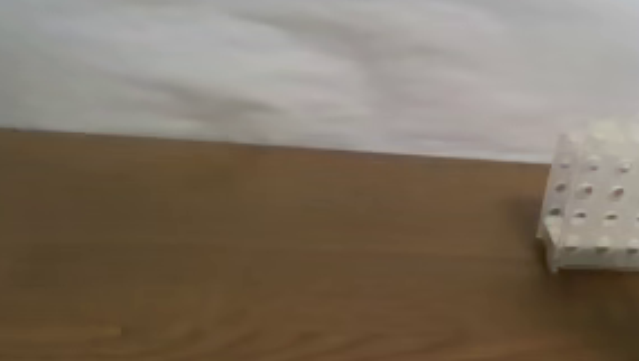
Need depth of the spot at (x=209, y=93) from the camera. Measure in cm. 63.2 cm or so.
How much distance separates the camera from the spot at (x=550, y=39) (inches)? 23.5 in from the camera.
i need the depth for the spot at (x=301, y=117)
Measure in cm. It's 63.8 cm away.
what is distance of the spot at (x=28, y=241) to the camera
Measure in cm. That's 48.4 cm.
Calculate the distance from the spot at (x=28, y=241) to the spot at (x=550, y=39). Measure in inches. roughly 16.6 in
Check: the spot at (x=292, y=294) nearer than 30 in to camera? Yes
